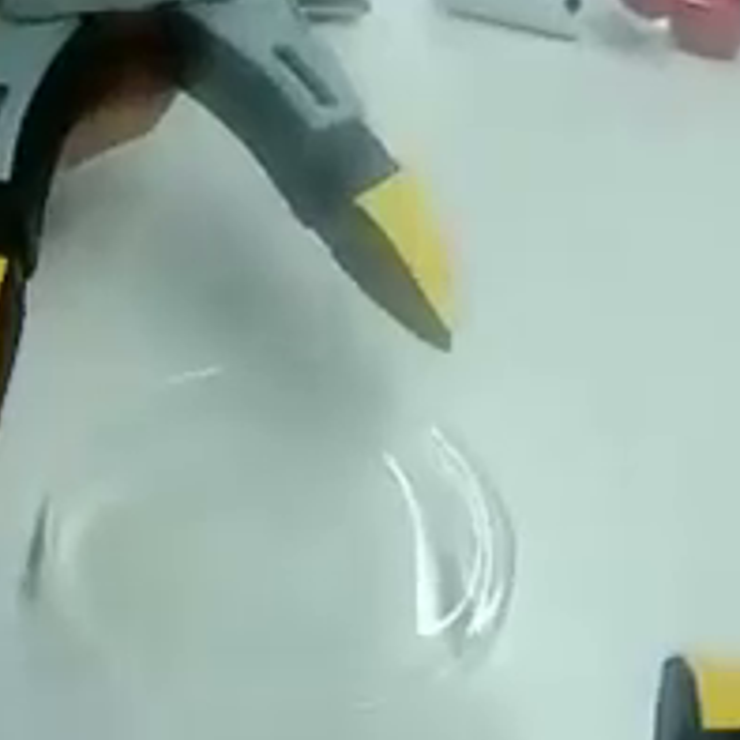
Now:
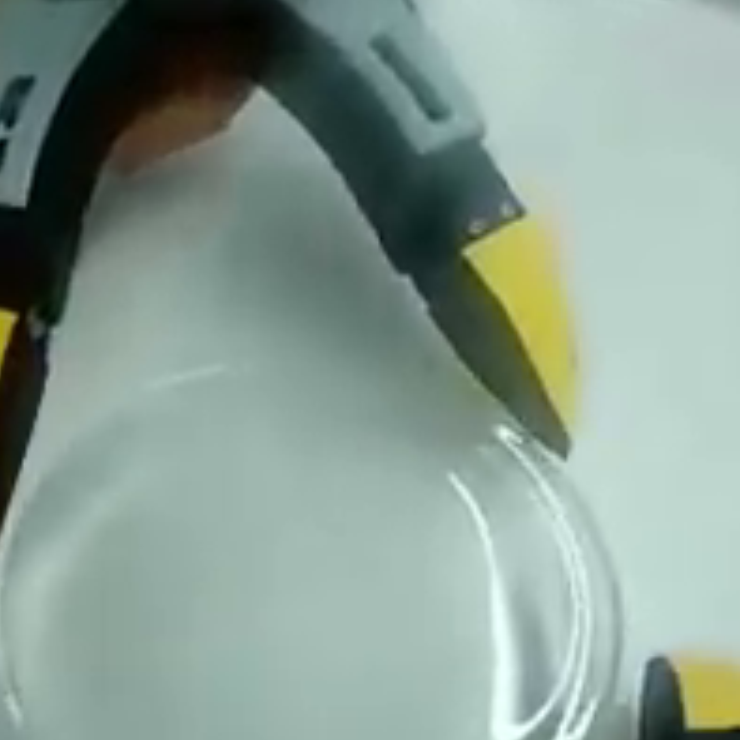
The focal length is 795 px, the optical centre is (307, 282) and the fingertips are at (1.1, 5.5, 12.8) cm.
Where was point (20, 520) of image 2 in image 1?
[13, 455]
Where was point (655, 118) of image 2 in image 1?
[550, 157]
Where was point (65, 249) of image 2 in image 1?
[35, 220]
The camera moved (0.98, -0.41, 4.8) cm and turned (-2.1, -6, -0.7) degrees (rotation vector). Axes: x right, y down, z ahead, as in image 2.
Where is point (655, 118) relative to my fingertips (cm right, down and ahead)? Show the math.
Match in image 1: (550, 157)
Lens distortion: too large to triangulate
Depth by eye: about 31.6 cm
Right of the camera: about 15.1 cm
Down from the camera: about -7.1 cm
From the fingertips = (right, down, depth) - fingertips = (15.1, -7.1, 31.6) - (1.1, 5.5, 12.8) = (14.0, -12.6, 18.8) cm
Would closing now pinch that exact spot? no
